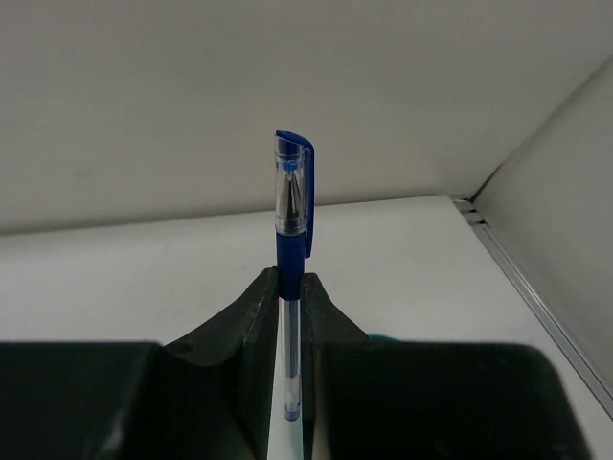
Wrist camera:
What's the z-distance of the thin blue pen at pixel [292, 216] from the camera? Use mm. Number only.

124

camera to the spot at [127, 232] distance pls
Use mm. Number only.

473

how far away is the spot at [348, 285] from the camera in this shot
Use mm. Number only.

524

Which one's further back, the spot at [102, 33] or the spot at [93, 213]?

spot at [93, 213]

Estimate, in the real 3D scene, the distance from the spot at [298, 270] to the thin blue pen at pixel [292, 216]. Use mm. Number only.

23

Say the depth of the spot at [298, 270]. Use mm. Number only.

137

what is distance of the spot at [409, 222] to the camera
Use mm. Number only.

639

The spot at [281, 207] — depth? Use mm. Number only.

123

